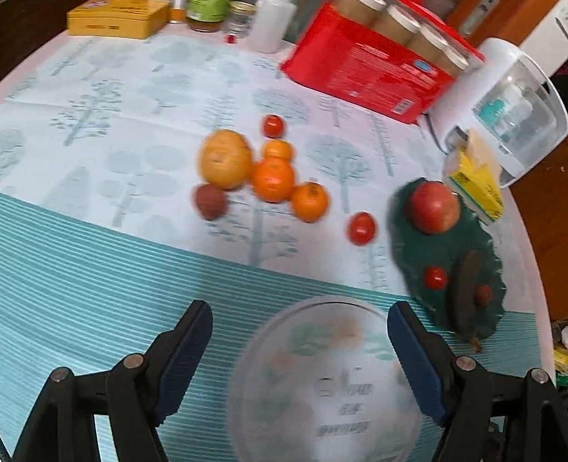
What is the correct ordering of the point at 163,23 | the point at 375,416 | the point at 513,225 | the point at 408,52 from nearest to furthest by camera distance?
the point at 375,416
the point at 408,52
the point at 163,23
the point at 513,225

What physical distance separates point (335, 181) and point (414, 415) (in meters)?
0.28

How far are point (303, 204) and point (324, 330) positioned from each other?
0.386 feet

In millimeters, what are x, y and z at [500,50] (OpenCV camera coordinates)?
(398, -341, 324)

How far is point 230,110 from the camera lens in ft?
1.08

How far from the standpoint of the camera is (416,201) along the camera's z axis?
1.077ft

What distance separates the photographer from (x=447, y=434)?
45mm

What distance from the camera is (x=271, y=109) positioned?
0.36 meters

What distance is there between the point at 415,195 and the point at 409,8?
0.29m

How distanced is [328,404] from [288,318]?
8.4cm

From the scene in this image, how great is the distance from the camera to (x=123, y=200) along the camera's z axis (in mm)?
225

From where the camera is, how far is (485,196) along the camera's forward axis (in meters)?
0.41

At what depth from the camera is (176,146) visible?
27.4 centimetres

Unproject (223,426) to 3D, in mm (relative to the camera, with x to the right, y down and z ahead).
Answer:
(-47, 145, 170)

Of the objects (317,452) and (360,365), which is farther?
(360,365)

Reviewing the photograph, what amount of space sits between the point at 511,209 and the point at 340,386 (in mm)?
664

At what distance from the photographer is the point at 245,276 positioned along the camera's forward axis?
23.6 cm

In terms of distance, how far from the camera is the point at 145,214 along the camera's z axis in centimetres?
22.8

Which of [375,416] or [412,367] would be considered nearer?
[412,367]

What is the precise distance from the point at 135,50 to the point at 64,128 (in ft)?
0.65

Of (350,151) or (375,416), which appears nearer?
(375,416)

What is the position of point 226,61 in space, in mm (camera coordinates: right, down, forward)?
(-95, -270, 386)

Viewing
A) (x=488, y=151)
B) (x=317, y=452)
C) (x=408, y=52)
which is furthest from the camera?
(x=488, y=151)
